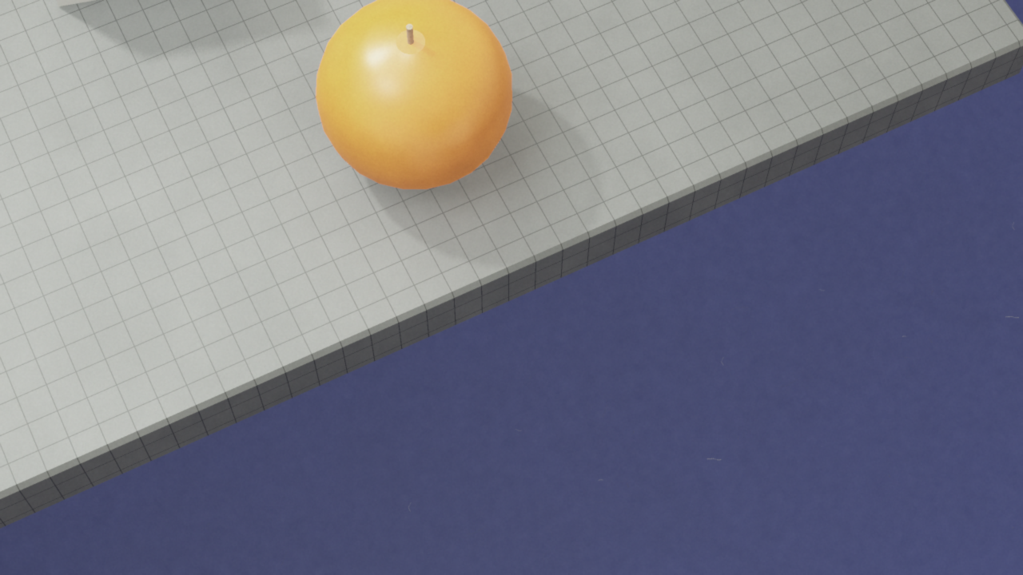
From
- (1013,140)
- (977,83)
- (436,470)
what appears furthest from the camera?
(1013,140)

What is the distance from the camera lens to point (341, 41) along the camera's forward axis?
0.711 m

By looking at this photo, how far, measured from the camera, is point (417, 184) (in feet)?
2.369

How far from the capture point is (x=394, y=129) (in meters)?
0.698

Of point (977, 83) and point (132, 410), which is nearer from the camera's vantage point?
point (132, 410)

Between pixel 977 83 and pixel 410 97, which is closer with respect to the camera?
pixel 410 97

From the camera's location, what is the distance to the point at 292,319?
0.728 m

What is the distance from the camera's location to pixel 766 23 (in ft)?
2.589

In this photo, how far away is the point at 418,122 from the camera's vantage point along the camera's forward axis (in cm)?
69.7

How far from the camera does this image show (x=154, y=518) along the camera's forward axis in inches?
58.83

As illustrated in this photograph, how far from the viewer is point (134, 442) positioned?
2.328 ft

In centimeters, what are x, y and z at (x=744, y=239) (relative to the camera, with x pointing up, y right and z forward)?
(4.2, 20.3, 160.7)

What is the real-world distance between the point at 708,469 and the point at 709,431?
0.108ft

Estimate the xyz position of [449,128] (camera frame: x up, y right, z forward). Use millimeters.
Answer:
(61, -24, 700)

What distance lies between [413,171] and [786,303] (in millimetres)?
913

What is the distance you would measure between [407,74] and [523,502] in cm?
84.7

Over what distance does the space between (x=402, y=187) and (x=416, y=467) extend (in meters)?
0.811

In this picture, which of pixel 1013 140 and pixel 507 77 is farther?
pixel 1013 140

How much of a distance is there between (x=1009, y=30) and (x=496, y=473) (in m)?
0.802

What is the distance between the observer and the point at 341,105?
70.5cm

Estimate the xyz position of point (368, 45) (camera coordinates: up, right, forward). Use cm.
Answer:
(9.2, -5.4, 70.1)

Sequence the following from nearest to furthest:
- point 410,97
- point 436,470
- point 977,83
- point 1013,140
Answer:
point 410,97 → point 977,83 → point 436,470 → point 1013,140

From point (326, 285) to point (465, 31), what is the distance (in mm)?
115
